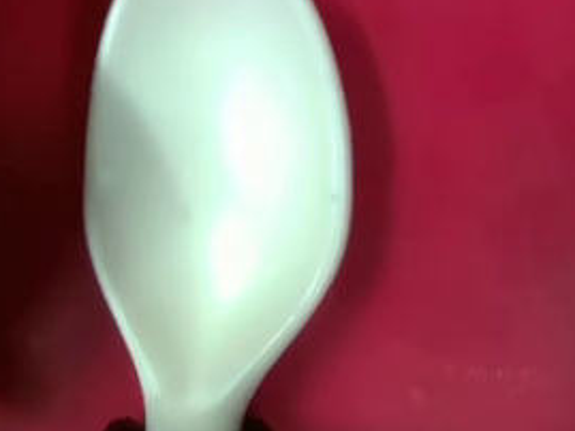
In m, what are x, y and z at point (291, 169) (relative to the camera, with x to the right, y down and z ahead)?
(0.000, -0.006, 0.087)

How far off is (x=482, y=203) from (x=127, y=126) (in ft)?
0.15

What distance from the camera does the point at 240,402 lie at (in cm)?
8.7

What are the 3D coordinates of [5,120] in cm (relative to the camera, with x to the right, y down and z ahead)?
(-3.8, -1.3, 8.9)

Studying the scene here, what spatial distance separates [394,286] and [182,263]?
28mm

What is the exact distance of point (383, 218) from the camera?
9.3 cm

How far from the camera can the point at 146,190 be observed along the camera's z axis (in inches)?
3.45

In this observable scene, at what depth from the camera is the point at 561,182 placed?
0.09 m

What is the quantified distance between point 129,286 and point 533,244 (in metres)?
0.05

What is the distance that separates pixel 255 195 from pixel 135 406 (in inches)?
1.41

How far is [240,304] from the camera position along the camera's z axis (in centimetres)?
8.8

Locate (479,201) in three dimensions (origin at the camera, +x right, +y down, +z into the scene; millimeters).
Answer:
(24, -2, 93)

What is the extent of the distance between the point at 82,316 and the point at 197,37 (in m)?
0.04

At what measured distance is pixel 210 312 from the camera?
8.8cm

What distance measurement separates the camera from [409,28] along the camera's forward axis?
0.09 m

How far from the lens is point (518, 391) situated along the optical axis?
0.320 feet

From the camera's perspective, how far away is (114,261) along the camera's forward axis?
0.09 meters

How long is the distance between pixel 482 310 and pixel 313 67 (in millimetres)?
39
